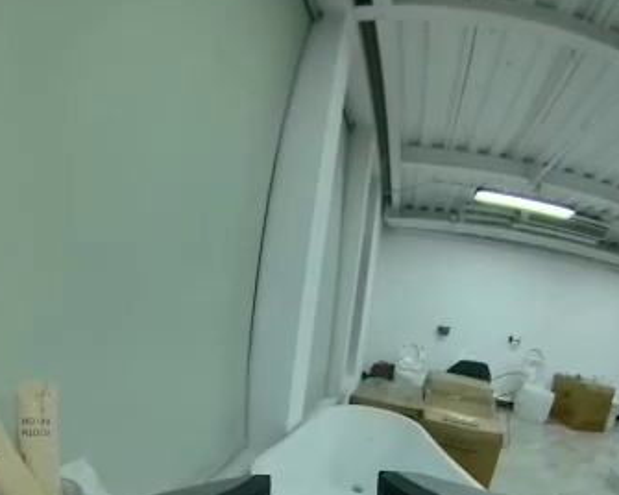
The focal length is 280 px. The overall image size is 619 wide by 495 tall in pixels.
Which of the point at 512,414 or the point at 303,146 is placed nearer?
the point at 303,146

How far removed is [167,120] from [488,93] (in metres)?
2.516

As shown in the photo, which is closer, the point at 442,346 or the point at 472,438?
the point at 472,438

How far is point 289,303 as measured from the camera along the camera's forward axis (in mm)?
1067

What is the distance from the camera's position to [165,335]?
0.650 m

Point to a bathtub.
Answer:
(339, 455)

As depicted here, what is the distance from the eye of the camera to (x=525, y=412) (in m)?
2.882

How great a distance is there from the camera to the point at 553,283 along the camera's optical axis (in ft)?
11.905

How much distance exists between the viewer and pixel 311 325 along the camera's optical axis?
46.45 inches

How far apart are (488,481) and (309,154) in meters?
2.240

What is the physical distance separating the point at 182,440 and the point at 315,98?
145.4 centimetres

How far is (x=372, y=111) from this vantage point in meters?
2.300

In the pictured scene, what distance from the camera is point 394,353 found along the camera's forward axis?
4.054 metres

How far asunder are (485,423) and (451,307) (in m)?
2.802

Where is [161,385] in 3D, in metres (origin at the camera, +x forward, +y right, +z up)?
(0.617, -0.392, -0.333)

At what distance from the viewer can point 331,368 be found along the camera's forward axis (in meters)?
1.932

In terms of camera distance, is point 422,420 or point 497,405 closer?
point 422,420

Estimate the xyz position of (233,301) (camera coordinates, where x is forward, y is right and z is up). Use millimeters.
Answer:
(969, -272, -186)
